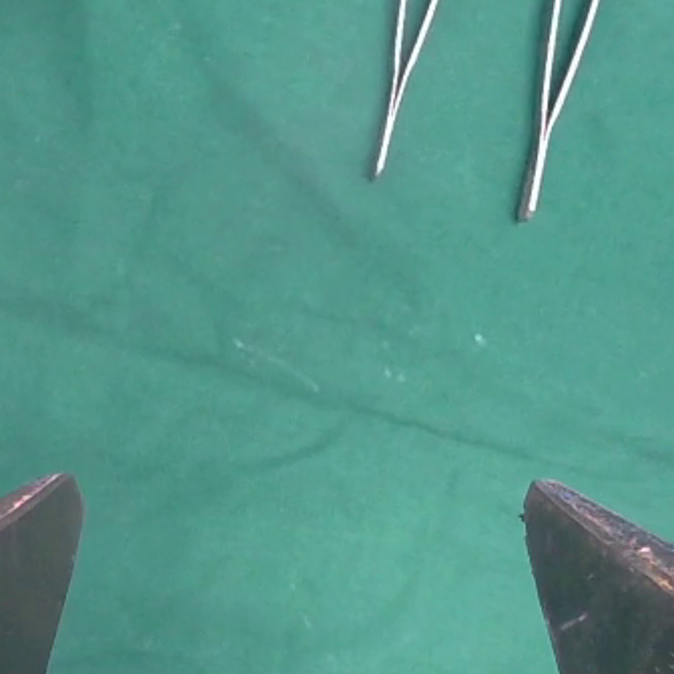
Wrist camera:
fingertips → the green cloth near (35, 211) ... 14.9 cm
